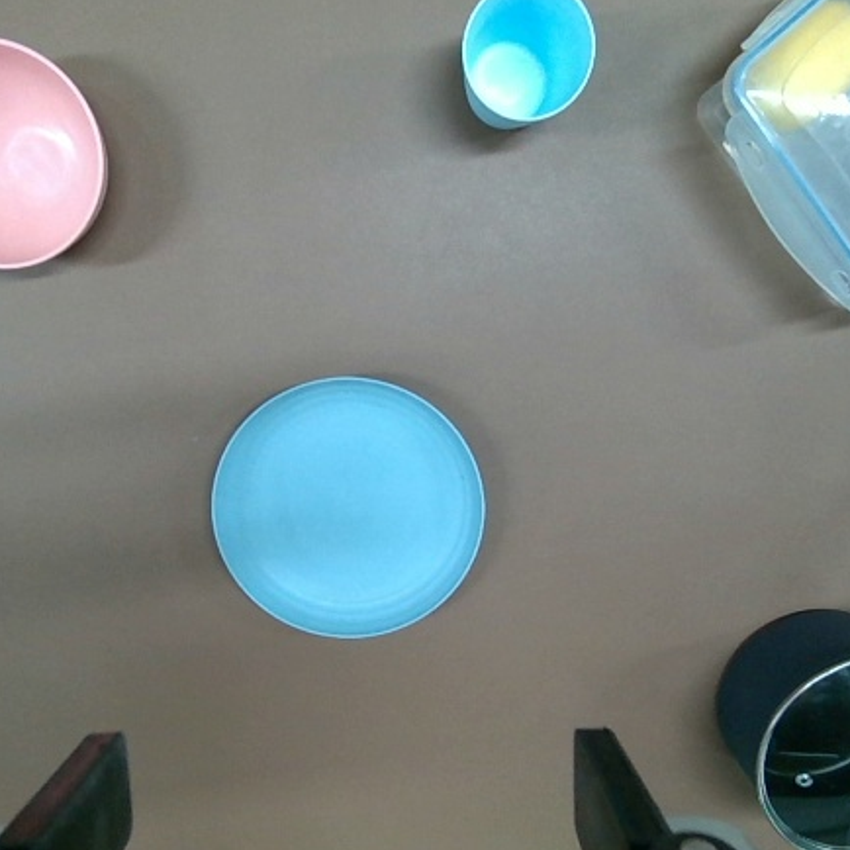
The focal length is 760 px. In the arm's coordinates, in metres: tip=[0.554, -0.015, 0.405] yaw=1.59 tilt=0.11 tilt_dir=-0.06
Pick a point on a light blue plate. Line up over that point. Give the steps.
Light blue plate: at (349, 508)
Where the gripper would land: (388, 421)
Offset right in the picture ≈ -0.030 m
Offset up in the picture ≈ -0.066 m
Picture right, in the arm's axes = (cos(yaw), sin(yaw)) = (cos(1.59), sin(1.59)) = (-0.019, 1.000)
Picture up, in the arm's axes = (-sin(yaw), cos(yaw)) = (-1.000, -0.019)
Move = offset right × picture right + offset up × picture up = -0.030 × (-0.019, 1.000) + (-0.066) × (-1.000, -0.019) = (0.067, -0.029) m
Target = tip + move = (0.554, -0.015) + (0.067, -0.029) = (0.621, -0.044) m
Distance to move = √(0.067² + (-0.029)²) = 0.073 m
Lined up before the move (within 0.02 m)? 0.073 ≥ 0.02, so no
